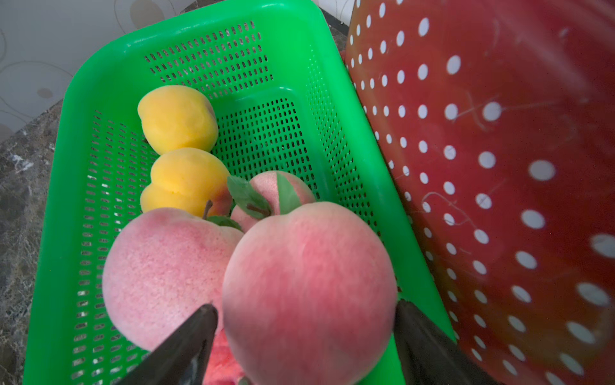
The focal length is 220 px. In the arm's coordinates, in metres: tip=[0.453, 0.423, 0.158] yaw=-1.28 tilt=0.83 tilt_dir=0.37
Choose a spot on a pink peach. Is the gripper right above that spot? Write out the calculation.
Pink peach: pixel (306, 267)
Going straight down, the gripper lands at: (307, 313)
Gap right in the picture ≈ 0.002 m
Gap up in the picture ≈ 0.017 m
Picture right, in the arm's axes = (cos(yaw), sin(yaw)) = (cos(-1.28), sin(-1.28)) = (0.287, -0.958)
Picture up, in the arm's axes = (-sin(yaw), cos(yaw)) = (0.958, 0.287)
Move = gap right × picture right + gap up × picture up = 0.002 × (0.287, -0.958) + 0.017 × (0.958, 0.287) = (0.017, 0.003) m
New position = tip + move = (0.453, 0.423) + (0.017, 0.003) = (0.470, 0.426) m
Length of the move = √(0.017² + 0.003²) = 0.017 m
Lined up (within 0.02 m)? 0.017 < 0.02, so yes
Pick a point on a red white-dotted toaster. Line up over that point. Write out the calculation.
Red white-dotted toaster: pixel (498, 133)
Going straight down, the gripper lands at: (307, 313)
Gap right in the picture ≈ 0.073 m
Gap up in the picture ≈ 0.060 m
Picture right, in the arm's axes = (cos(yaw), sin(yaw)) = (cos(-1.28), sin(-1.28)) = (0.287, -0.958)
Picture up, in the arm's axes = (-sin(yaw), cos(yaw)) = (0.958, 0.287)
Move = gap right × picture right + gap up × picture up = 0.073 × (0.287, -0.958) + 0.060 × (0.958, 0.287) = (0.078, -0.053) m
New position = tip + move = (0.453, 0.423) + (0.078, -0.053) = (0.531, 0.370) m
Length of the move = √(0.078² + (-0.053)²) = 0.094 m
Lined up before the move (within 0.02 m)? 0.094 ≥ 0.02, so no
